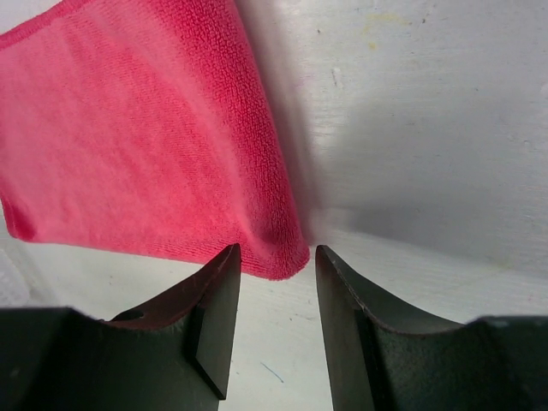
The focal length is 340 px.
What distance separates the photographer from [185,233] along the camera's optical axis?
0.648 ft

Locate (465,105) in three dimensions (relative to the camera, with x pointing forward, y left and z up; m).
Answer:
(0.111, -0.061, 0.035)

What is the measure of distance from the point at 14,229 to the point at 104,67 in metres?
0.228

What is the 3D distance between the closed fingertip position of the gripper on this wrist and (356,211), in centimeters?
4.0

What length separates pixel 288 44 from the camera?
5.03 inches

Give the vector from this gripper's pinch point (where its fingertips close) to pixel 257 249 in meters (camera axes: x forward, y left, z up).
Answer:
(0.014, 0.010, -0.001)

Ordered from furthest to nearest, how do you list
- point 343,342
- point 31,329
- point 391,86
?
1. point 391,86
2. point 343,342
3. point 31,329

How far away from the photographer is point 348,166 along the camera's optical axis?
5.63 inches

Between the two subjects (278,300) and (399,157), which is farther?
(278,300)

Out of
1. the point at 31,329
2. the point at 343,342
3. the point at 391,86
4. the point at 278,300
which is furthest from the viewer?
the point at 278,300

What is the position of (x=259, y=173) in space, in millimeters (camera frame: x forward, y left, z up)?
(143, 9, 16)

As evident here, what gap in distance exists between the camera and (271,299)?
0.716ft

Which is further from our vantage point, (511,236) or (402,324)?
(511,236)

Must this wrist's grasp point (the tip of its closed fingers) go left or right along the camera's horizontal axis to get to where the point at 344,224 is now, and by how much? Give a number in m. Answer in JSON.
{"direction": "right", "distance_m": 0.032}

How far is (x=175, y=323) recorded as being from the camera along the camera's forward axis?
2.46 inches

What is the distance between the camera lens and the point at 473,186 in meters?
0.123

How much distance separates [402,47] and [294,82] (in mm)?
42

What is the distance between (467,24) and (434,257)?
0.090 m

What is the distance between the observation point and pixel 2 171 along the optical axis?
279 millimetres

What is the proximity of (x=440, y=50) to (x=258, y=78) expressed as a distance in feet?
0.211

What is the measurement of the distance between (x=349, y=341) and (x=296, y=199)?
9.6cm

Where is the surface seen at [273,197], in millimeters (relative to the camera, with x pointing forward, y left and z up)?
(147, 3, 6)

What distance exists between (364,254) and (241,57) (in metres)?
0.103

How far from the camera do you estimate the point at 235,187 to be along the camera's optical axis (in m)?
0.153

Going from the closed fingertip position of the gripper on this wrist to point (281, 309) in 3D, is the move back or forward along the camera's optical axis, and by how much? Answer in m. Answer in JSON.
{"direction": "forward", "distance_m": 0.070}

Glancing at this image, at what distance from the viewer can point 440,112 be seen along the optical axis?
0.115 meters

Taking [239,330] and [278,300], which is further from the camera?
[239,330]
